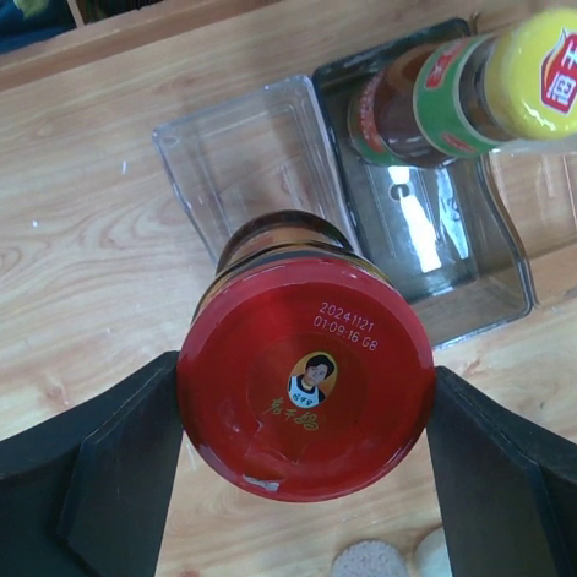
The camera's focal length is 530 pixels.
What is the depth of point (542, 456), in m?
0.08
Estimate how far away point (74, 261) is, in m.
0.33
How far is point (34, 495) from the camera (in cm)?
6.3
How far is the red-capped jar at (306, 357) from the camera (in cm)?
13.3
